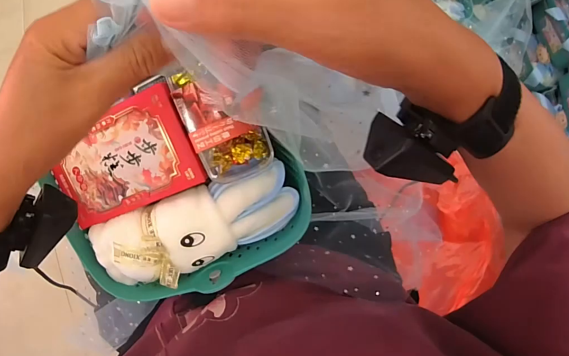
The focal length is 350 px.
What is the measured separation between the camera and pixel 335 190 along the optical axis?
40.2 centimetres

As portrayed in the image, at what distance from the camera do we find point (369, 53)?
12.2cm

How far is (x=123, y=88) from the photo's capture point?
0.157 m

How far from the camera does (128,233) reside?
0.289 m

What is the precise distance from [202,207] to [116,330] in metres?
0.241

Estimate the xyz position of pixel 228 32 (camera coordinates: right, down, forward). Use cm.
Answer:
(-1.8, -5.2, 11.5)

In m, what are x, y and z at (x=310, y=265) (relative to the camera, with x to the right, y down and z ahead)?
(0.028, 0.086, 0.340)

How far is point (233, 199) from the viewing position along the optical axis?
0.308 m

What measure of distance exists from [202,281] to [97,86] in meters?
0.223

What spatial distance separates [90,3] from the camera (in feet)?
0.429

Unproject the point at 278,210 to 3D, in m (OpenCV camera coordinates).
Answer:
(-0.005, 0.030, 0.329)

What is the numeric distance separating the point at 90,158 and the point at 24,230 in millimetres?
114

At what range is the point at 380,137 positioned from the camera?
0.198 meters

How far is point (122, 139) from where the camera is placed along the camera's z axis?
10.95 inches

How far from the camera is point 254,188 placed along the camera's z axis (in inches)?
12.44
